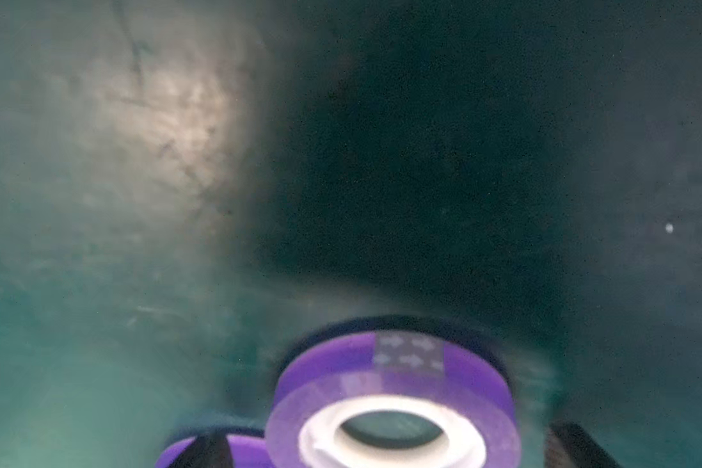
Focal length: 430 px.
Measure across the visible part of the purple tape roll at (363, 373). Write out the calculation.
Physical span ≈ 5.1 cm
Edge pixels: (268, 422), (515, 422)
Span in the image = 515 - 268 = 247 px
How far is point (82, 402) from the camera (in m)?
0.104
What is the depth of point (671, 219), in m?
0.068
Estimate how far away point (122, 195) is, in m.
0.071
